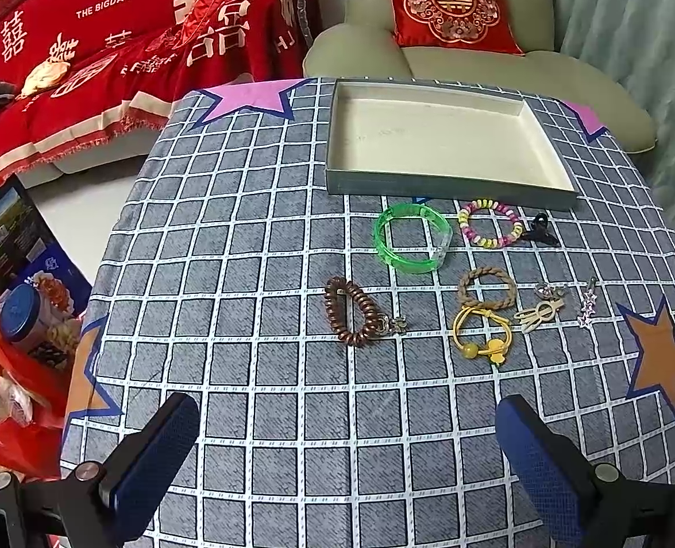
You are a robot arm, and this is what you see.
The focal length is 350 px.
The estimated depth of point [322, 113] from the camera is 47.0 cm.
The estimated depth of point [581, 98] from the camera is 72.9 cm.
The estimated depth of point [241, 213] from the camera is 36.6 cm.
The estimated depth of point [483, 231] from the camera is 34.8 cm.
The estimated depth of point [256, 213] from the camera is 36.5 cm.
